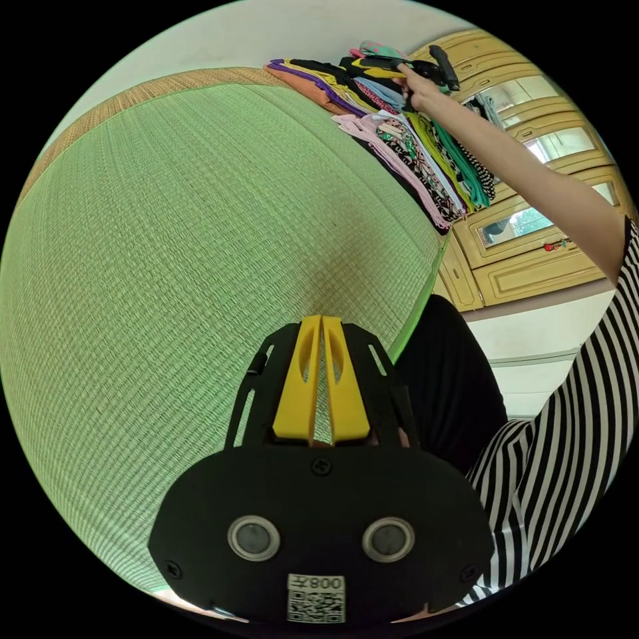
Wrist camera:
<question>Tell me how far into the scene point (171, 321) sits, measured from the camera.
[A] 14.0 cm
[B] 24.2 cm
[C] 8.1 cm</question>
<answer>A</answer>
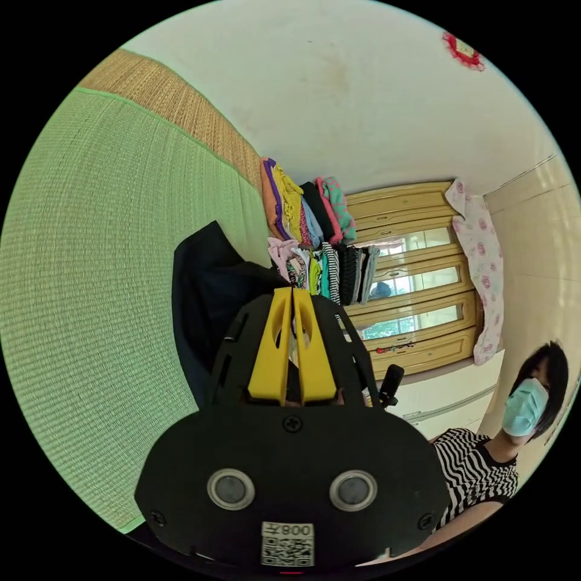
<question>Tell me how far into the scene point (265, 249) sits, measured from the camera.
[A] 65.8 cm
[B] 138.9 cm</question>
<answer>A</answer>
